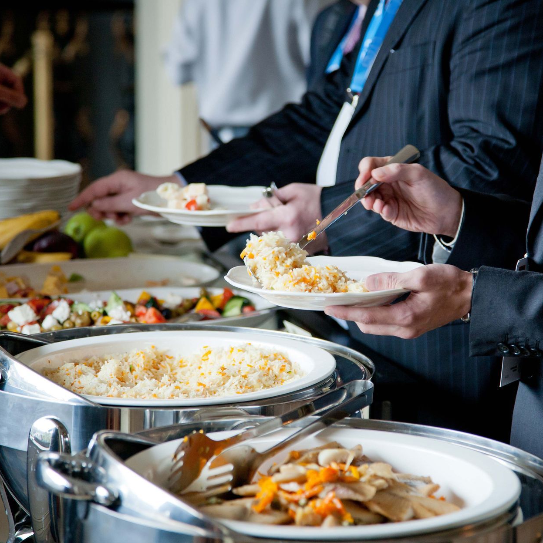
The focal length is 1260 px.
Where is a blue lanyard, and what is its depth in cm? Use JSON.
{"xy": [340, 47], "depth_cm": 254.2}
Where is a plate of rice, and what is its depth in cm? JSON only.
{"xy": [182, 367], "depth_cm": 143.1}
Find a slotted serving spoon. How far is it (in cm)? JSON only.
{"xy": [212, 448], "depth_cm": 114.4}
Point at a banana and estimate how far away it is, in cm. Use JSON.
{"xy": [15, 227], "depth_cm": 221.1}
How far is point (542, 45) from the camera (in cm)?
179.7
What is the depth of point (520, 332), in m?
1.411
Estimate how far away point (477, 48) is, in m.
1.816
